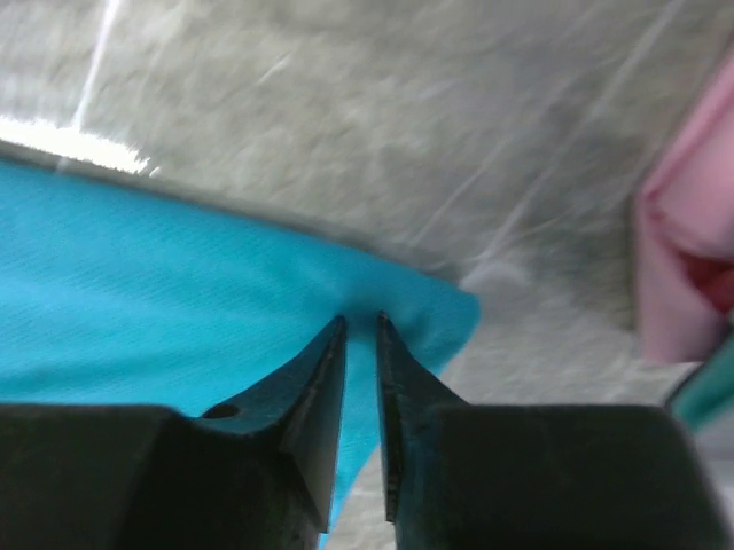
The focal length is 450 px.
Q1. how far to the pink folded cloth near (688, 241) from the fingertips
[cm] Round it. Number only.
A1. 10

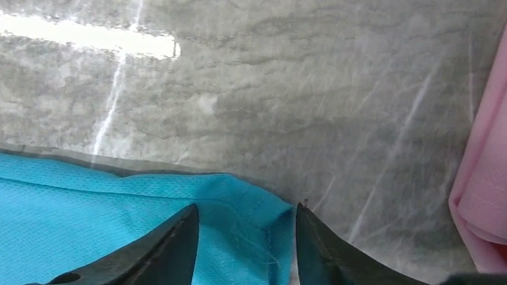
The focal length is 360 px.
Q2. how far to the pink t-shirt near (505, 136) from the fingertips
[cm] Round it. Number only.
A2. 10

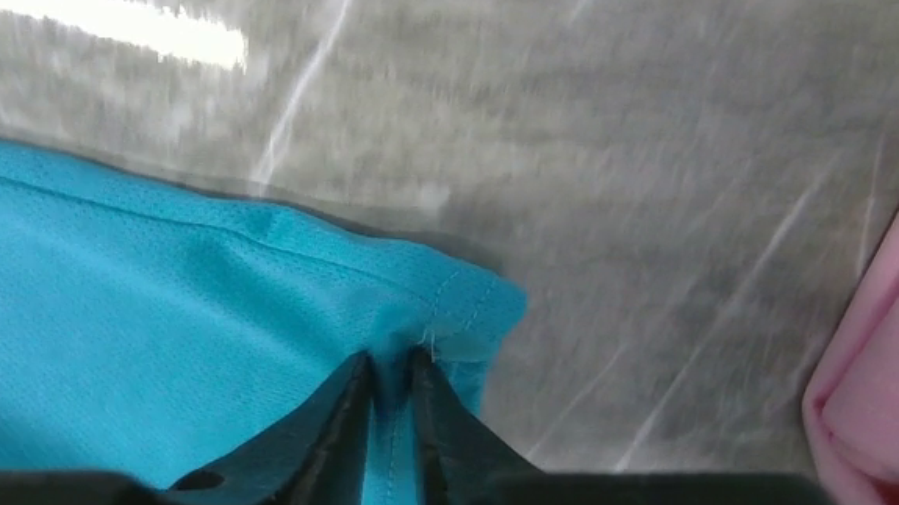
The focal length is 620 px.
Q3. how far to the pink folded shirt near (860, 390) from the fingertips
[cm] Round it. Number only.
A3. 11

